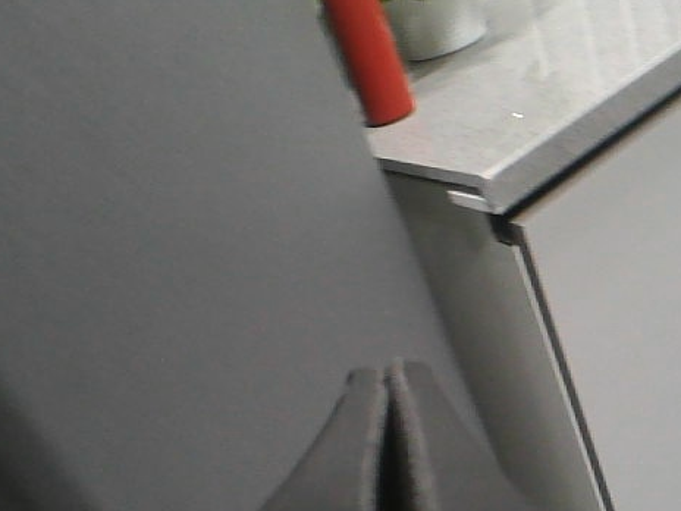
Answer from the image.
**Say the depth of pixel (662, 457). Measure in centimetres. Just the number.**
92.8

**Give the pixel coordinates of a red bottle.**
(364, 25)

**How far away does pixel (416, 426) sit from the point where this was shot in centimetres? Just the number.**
9.3

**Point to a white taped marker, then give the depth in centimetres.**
no white taped marker visible

